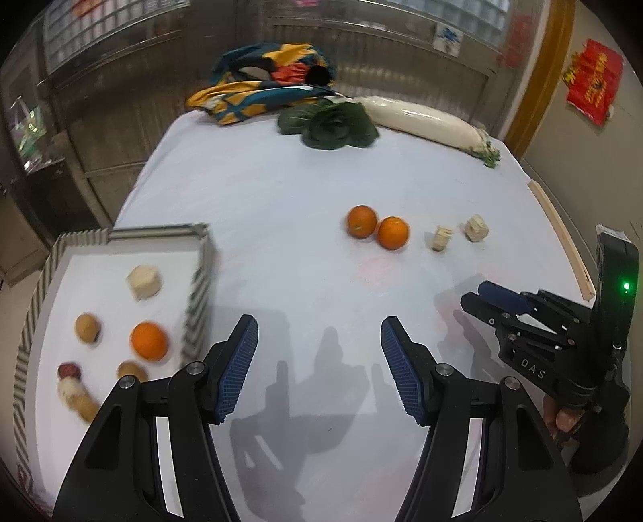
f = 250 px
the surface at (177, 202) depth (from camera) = 0.266 m.
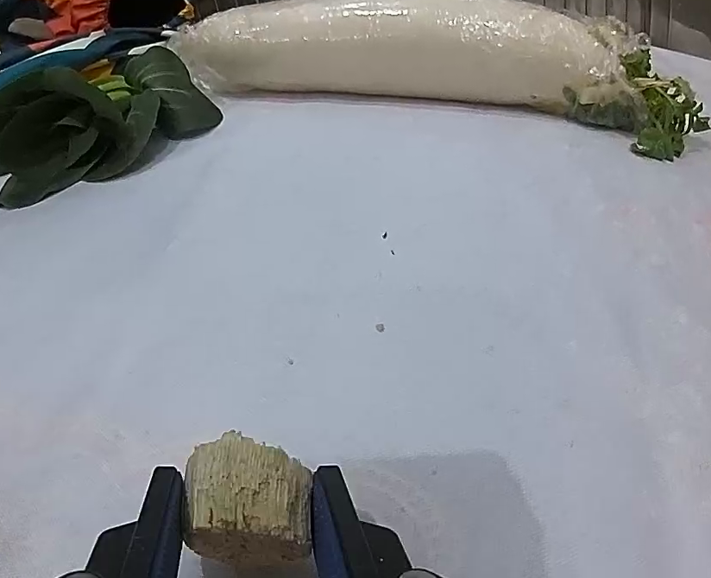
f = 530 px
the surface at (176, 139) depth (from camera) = 0.311 m.
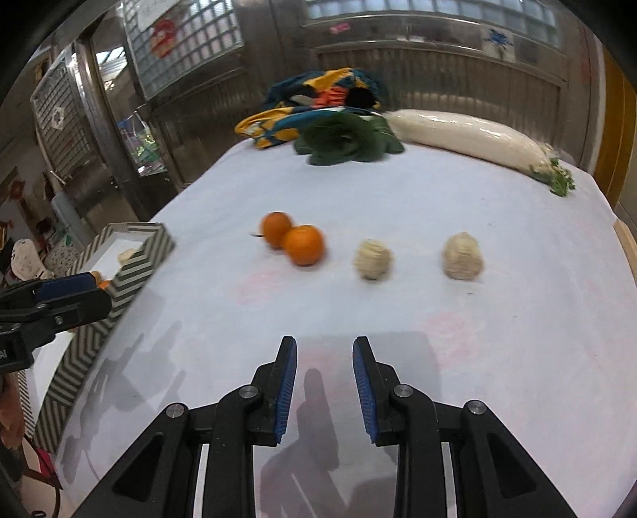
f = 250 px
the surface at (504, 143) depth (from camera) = 0.248 m.
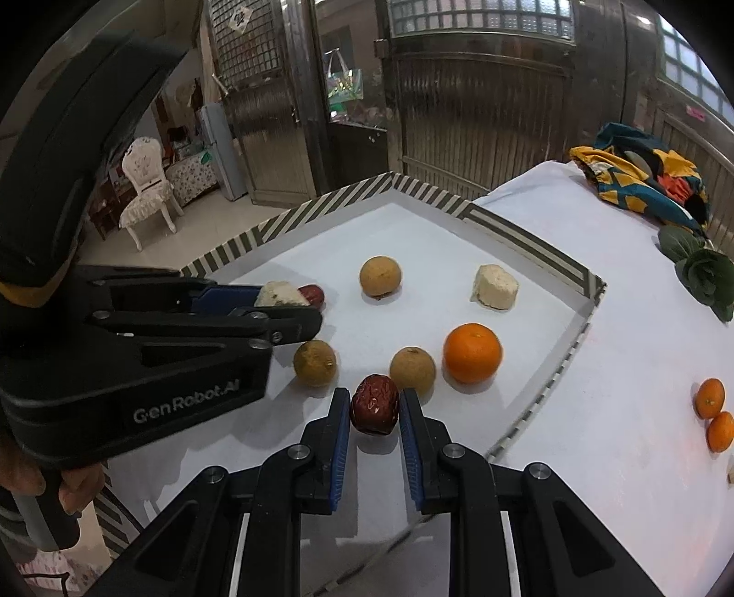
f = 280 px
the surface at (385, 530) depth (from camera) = 0.104 m.
